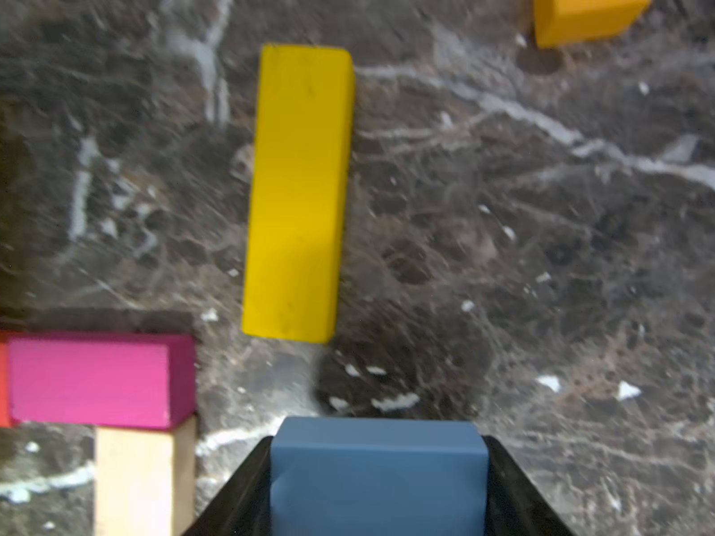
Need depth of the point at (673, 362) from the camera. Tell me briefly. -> Roughly 10.3 centimeters from the viewpoint.
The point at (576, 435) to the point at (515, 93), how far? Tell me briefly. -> Straight line: 12.1 centimeters.
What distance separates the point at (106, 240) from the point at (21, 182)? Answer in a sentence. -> It's about 4.1 centimeters.
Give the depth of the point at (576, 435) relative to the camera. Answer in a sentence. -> I'd estimate 10.7 centimeters.
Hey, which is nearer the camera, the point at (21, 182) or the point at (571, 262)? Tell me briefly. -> The point at (571, 262), by the look of it.
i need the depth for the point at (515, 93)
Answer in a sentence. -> The camera is 10.7 centimeters from the point at (515, 93).
